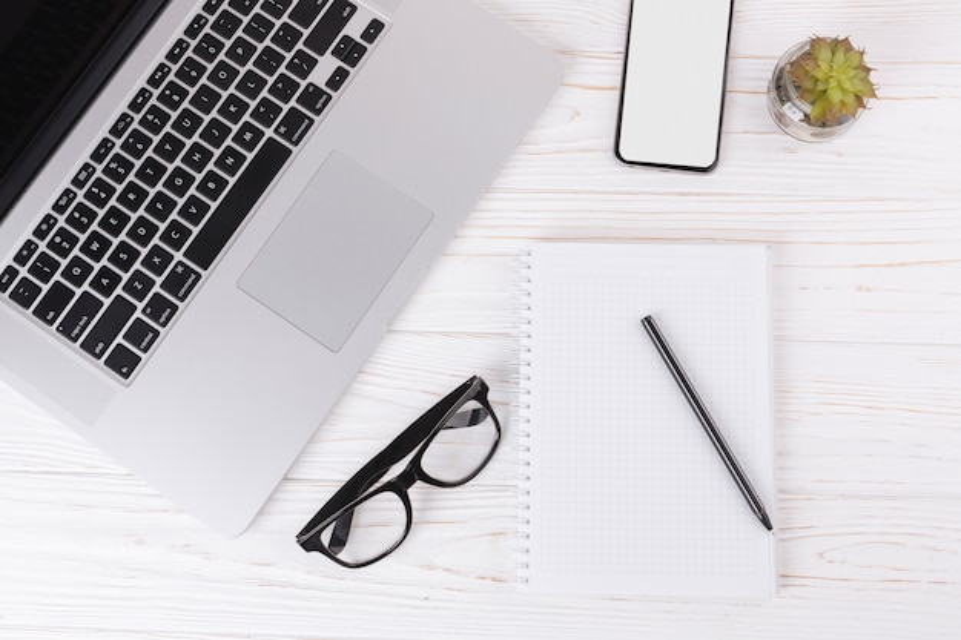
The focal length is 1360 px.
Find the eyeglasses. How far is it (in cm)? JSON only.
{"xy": [389, 501], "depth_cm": 83.9}
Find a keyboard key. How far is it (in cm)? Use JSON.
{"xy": [237, 204], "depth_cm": 81.9}
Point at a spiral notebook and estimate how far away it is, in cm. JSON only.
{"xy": [642, 424], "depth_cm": 82.1}
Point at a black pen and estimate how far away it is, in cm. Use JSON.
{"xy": [706, 421], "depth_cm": 81.0}
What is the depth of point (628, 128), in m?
0.837
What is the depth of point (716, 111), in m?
0.830
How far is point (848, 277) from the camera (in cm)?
83.2
